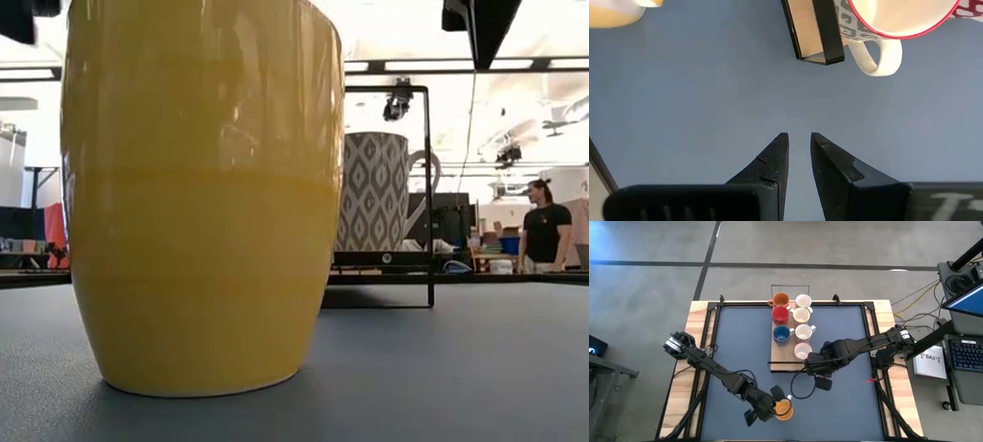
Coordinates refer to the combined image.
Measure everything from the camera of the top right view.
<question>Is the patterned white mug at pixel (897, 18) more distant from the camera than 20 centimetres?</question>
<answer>Nope</answer>
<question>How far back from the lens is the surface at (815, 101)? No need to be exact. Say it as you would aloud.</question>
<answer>Thirty centimetres</answer>
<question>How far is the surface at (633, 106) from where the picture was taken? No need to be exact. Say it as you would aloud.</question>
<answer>Twenty-eight centimetres</answer>
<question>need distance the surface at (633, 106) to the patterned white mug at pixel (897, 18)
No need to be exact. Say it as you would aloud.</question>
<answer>Thirty-four centimetres</answer>
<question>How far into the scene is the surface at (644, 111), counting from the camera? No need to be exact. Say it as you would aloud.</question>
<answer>Twenty-nine centimetres</answer>
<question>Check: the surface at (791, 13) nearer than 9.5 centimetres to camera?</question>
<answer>Nope</answer>
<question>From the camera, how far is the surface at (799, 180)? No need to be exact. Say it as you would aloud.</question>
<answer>Thirty-three centimetres</answer>
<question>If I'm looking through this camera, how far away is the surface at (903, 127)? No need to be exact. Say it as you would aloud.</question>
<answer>Thirty-one centimetres</answer>
